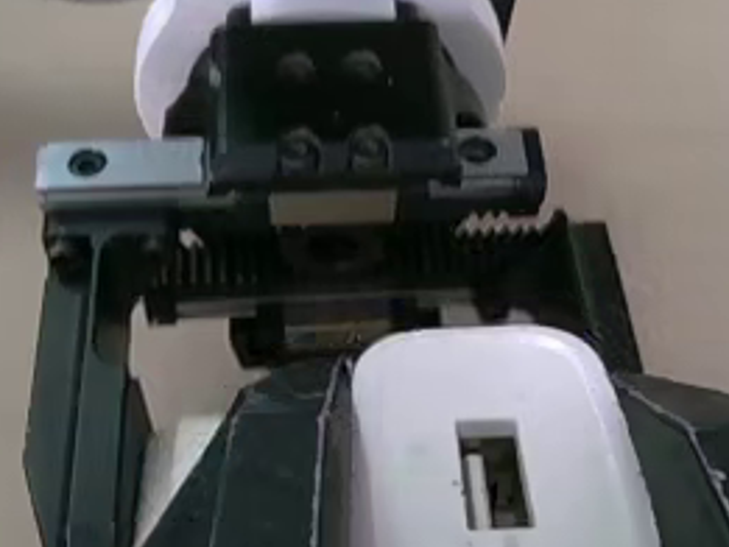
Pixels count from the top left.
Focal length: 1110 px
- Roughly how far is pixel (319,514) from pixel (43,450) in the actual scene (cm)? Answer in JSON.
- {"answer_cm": 9.0}
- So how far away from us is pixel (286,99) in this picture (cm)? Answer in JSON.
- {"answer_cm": 16.3}
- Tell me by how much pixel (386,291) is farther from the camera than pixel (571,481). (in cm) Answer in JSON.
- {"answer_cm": 9.5}
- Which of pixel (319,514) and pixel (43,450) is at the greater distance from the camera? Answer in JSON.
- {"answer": "pixel (43,450)"}
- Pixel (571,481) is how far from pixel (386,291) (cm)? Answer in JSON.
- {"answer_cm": 9.7}
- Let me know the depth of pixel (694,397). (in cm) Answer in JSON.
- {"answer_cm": 8.6}
